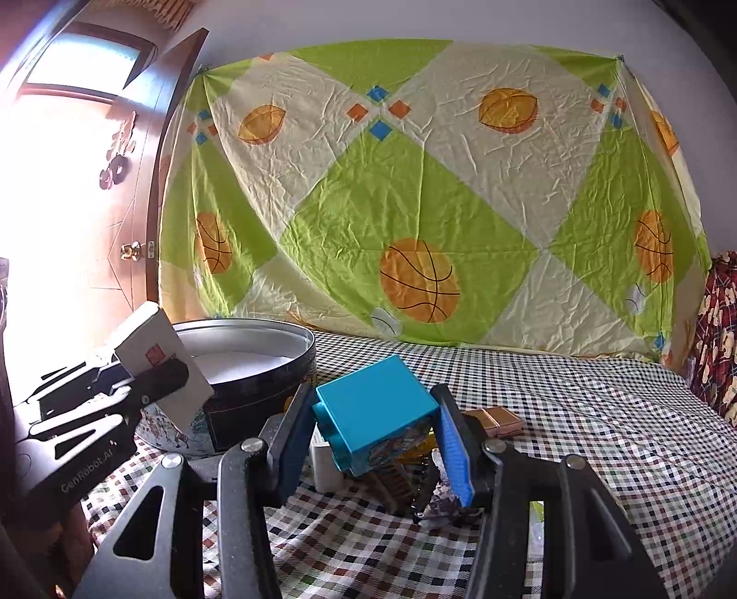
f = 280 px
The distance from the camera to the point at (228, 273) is 63.4 cm.
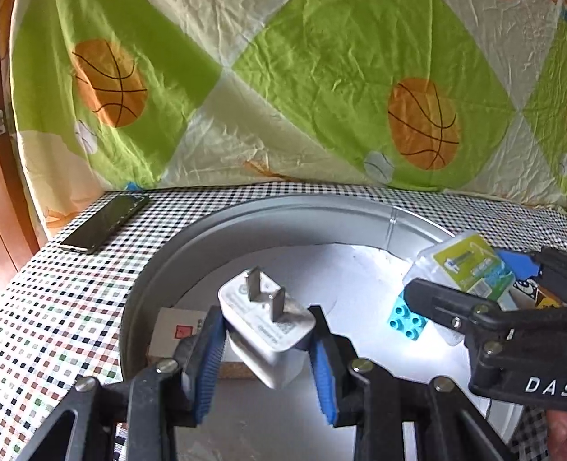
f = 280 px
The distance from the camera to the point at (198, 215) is 37.6 cm.
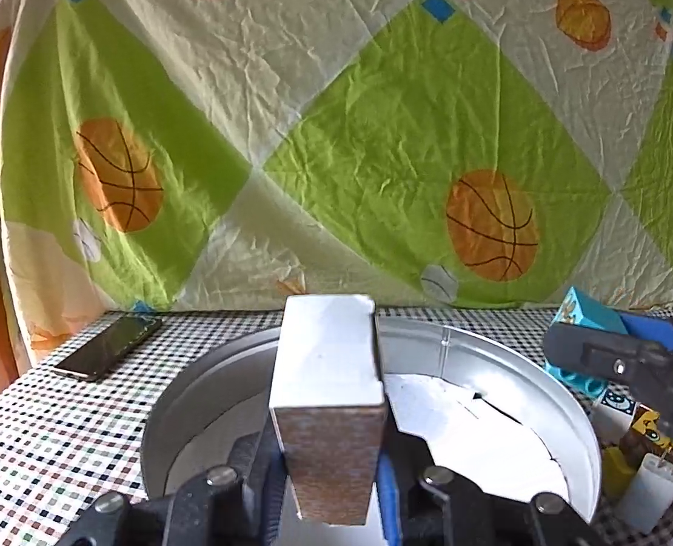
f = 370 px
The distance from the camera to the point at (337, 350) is 8.9 cm.
